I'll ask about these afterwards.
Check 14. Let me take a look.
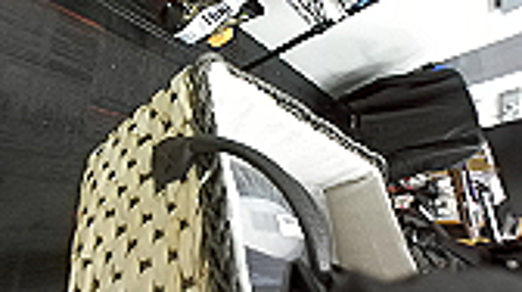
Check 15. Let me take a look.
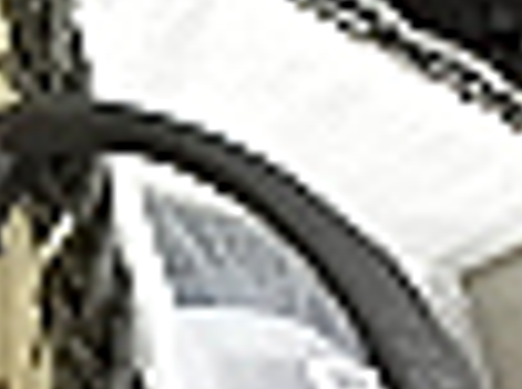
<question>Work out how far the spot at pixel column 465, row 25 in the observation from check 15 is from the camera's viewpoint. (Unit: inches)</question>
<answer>88.6 inches</answer>
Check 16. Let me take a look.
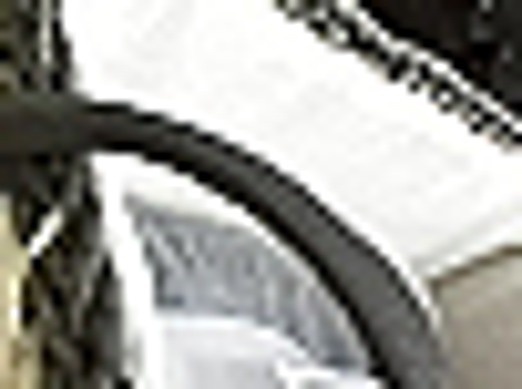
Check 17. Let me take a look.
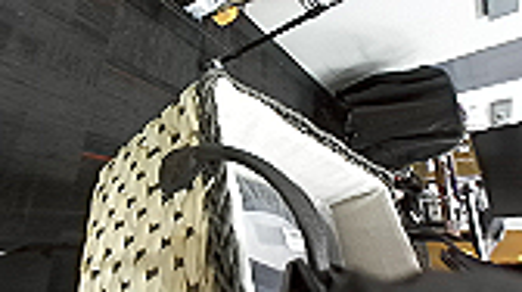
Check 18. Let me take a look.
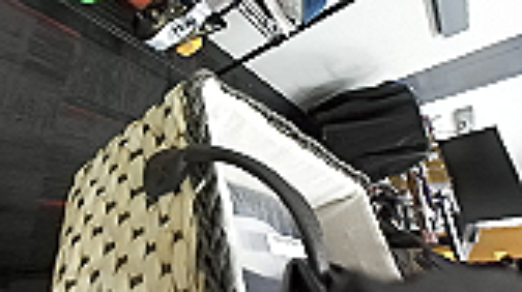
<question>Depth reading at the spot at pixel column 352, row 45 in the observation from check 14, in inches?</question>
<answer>62.8 inches</answer>
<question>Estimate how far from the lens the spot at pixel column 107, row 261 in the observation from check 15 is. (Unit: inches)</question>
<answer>6.4 inches</answer>
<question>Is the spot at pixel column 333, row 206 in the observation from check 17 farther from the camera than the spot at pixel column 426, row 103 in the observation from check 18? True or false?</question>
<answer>false</answer>
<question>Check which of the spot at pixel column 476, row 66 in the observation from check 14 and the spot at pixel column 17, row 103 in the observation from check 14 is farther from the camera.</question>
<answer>the spot at pixel column 476, row 66 in the observation from check 14</answer>
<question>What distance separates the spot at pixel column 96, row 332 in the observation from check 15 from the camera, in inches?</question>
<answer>6.3 inches</answer>
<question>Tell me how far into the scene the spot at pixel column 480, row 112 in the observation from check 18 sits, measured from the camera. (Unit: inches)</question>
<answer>94.9 inches</answer>
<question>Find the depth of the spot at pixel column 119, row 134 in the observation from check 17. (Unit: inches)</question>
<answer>38.1 inches</answer>
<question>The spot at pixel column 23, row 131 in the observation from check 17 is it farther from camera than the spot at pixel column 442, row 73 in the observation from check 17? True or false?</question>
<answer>false</answer>
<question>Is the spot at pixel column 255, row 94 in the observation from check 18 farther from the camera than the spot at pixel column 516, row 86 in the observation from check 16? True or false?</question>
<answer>true</answer>
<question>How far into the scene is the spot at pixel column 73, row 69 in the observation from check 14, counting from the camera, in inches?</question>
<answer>33.2 inches</answer>
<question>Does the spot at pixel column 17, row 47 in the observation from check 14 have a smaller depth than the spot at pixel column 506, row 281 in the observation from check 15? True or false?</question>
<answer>false</answer>
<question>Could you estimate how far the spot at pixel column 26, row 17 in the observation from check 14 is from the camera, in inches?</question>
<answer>30.5 inches</answer>
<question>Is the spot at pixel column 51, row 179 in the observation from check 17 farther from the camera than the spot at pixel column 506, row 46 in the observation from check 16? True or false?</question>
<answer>false</answer>
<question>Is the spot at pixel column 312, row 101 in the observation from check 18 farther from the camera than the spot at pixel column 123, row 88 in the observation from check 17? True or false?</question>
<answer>true</answer>
